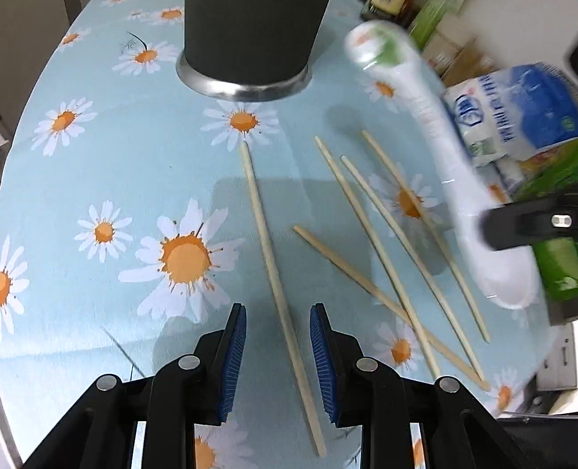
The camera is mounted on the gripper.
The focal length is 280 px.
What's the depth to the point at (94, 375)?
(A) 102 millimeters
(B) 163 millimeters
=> A
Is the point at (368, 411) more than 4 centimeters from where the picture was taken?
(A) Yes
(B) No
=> A
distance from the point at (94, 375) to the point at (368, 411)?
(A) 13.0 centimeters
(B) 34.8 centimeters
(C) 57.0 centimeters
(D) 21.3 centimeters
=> A
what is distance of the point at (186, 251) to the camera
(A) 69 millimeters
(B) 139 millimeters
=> B
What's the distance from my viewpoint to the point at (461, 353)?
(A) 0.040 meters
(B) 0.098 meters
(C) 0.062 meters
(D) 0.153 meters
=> D
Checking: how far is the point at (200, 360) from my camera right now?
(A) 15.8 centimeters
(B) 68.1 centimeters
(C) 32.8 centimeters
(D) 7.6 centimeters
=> D
